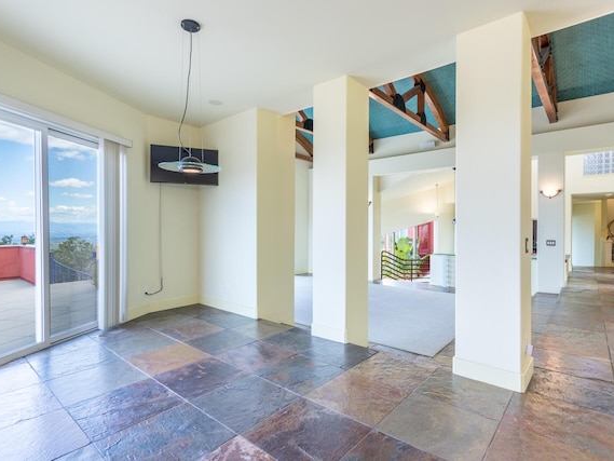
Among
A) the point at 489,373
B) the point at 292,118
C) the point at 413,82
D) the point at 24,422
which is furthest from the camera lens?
the point at 413,82

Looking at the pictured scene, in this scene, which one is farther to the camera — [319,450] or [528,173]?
[528,173]

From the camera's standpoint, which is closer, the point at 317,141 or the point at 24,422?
the point at 24,422

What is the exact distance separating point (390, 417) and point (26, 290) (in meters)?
3.78

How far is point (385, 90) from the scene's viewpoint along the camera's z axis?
5641 mm

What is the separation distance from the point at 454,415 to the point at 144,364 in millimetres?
2704

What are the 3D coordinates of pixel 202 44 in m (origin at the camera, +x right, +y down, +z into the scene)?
(-0.95, -1.69, 2.95)

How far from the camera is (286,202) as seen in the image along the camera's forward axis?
488 cm

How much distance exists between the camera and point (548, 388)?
8.37 feet

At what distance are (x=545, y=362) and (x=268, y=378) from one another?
2675mm

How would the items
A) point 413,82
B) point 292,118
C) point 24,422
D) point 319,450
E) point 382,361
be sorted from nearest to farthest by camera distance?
point 319,450 → point 24,422 → point 382,361 → point 292,118 → point 413,82

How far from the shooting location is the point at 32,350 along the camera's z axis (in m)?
3.36

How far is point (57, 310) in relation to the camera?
371 centimetres

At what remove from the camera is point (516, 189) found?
2.44m

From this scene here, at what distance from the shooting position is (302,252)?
10990 mm

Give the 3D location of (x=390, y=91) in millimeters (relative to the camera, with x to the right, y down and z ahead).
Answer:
(1452, -2426, 5581)

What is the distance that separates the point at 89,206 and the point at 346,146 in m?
3.26

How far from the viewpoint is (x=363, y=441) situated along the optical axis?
6.32ft

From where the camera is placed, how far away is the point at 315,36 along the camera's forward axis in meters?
2.80

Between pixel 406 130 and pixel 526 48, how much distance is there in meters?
5.64

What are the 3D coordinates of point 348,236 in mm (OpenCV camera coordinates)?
(454, 71, 3534)

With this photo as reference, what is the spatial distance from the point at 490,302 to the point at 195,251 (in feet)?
14.3

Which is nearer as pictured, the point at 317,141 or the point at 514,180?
the point at 514,180
